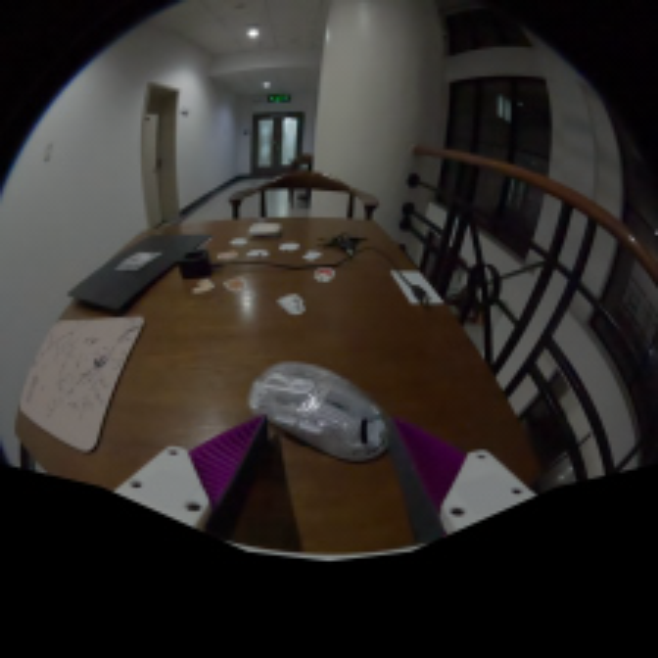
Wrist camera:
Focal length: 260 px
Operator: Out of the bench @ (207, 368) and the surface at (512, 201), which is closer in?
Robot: bench @ (207, 368)
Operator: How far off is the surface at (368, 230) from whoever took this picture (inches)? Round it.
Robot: 25
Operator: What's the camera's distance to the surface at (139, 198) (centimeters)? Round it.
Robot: 193
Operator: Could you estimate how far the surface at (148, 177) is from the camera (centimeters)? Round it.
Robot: 225
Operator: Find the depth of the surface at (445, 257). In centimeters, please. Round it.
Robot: 107
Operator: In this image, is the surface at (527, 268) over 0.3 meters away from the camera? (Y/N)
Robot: Y
